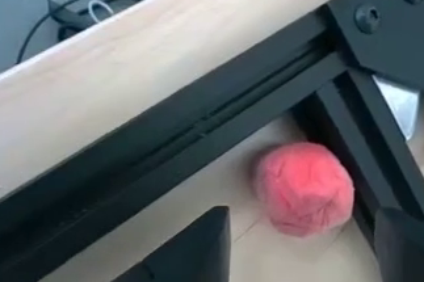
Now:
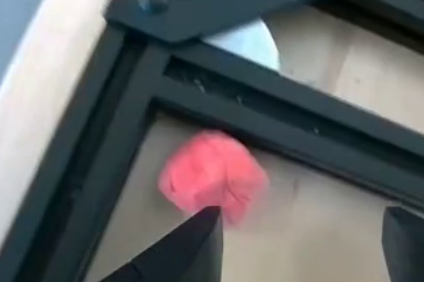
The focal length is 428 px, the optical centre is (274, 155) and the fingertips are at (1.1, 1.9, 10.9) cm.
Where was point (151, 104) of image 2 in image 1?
[307, 97]
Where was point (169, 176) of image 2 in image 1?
[279, 164]
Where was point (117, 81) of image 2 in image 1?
[298, 63]
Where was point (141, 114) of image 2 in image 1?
[295, 101]
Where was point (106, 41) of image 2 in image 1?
[304, 24]
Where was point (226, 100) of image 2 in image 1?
[359, 133]
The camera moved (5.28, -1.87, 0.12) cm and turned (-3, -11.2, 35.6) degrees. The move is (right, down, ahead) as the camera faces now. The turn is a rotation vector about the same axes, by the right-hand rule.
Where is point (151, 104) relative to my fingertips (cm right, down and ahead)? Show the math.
In image 1: (307, 97)
Lens distortion: small
Corrected for the turn = (307, 97) rotated by (3, 11.2, -35.6) degrees = (340, 39)
Disparity in x = 340 - 151 = 189 px
Pixels from centre = 340 - 274 = 66 px
Depth = (focal length · move right - pixels from centre · move ahead) / disparity = (428 · 5.28 - 66 · 0.12) / 189 = (2259.84 - 7.92) / 189 = 2251.92 / 189 = 11.9 cm
Right of the camera = (x - centre x) · depth / focal length = (151 - 274) · 11.9 / 428 = -3.4 cm
Down from the camera = (y - centre y) · depth / focal length = (104 - 155) · 11.9 / 428 = -1.4 cm
From the fingertips = (right, down, depth) - fingertips = (-3.4, -1.4, 11.9) - (1.1, 1.9, 10.9) = (-4.5, -3.3, 1.0) cm
Between the fingers? no
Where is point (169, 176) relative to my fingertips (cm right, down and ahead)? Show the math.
In image 1: (279, 164)
Lens distortion: small
Corrected for the turn = (279, 164) rotated by (3, 11.2, -35.6) degrees = (356, 113)
Disparity in x = 356 - 169 = 187 px
Pixels from centre = 356 - 274 = 82 px
Depth = (focal length · move right - pixels from centre · move ahead) / disparity = (428 · 5.28 - 82 · 0.12) / 187 = (2259.84 - 9.84) / 187 = 2250 / 187 = 12.0 cm
Right of the camera = (x - centre x) · depth / focal length = (169 - 274) · 12.0 / 428 = -2.9 cm
Down from the camera = (y - centre y) · depth / focal length = (176 - 155) · 12.0 / 428 = 0.6 cm
From the fingertips = (right, down, depth) - fingertips = (-2.9, 0.6, 12.0) - (1.1, 1.9, 10.9) = (-4.0, -1.3, 1.1) cm
Between the fingers? maybe
